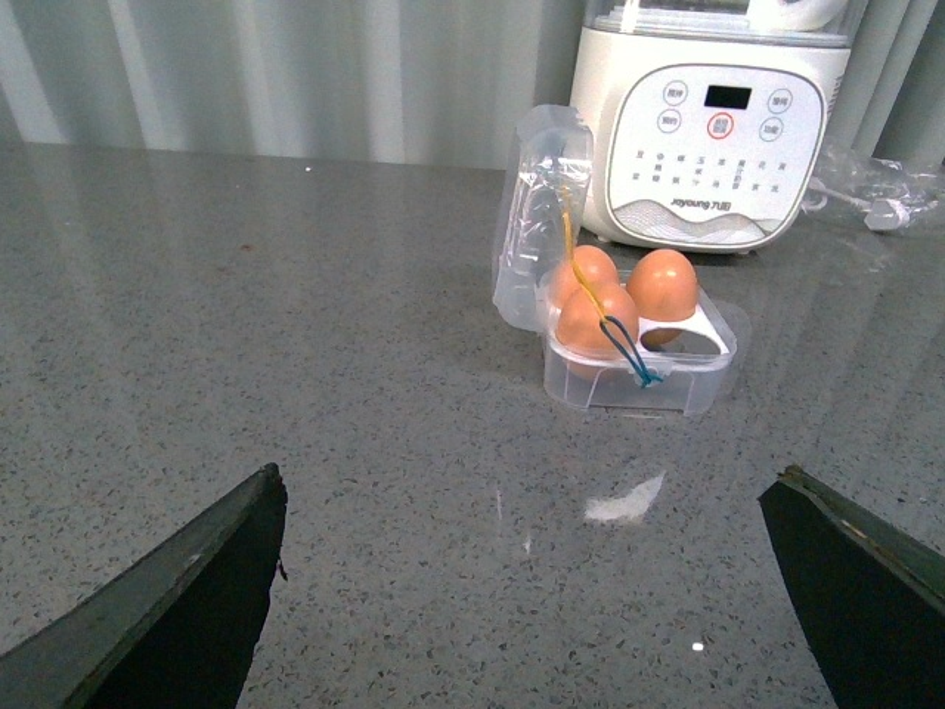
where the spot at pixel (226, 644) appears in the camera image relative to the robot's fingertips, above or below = below
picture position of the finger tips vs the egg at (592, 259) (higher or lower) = lower
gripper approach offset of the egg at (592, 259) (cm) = 24.5
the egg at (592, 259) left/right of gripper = right
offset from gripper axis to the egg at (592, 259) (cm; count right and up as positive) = (6.1, -4.8)
